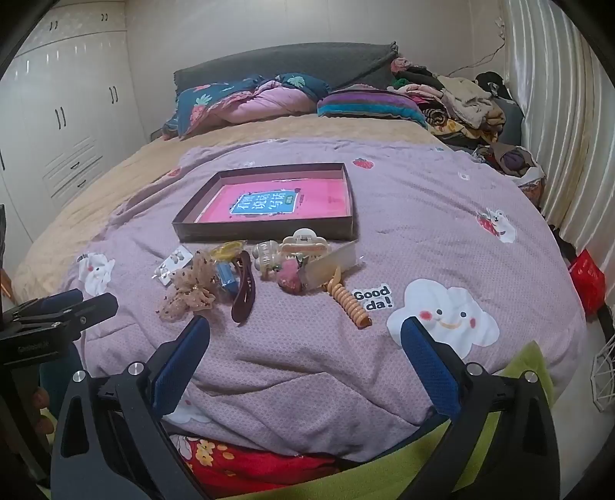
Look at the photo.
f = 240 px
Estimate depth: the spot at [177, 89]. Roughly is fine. roughly 170 cm
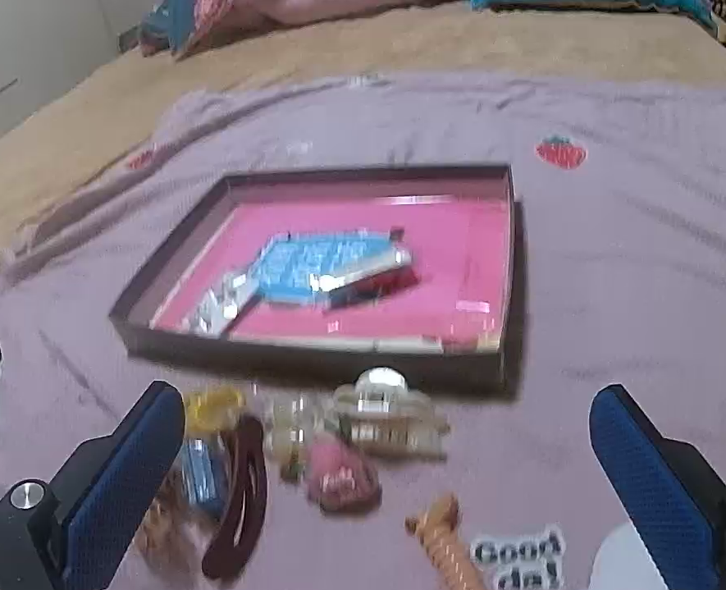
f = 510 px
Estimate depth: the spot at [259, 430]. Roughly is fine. roughly 30 cm
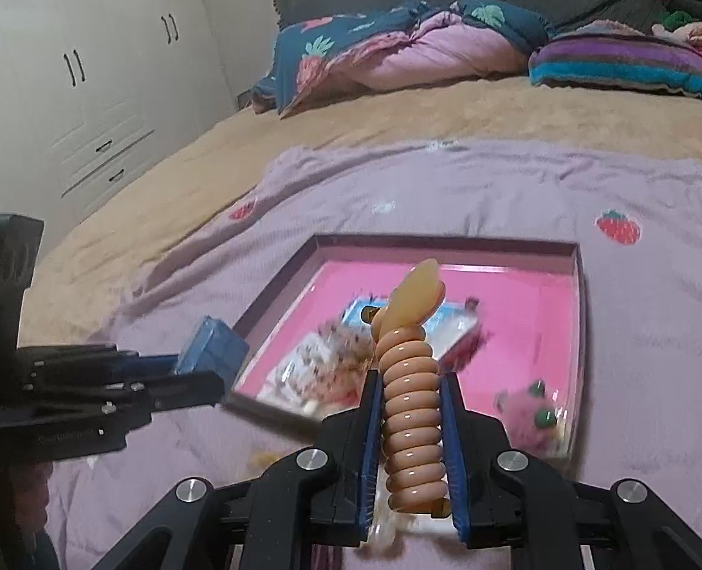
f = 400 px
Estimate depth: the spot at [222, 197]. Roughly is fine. roughly 82 cm
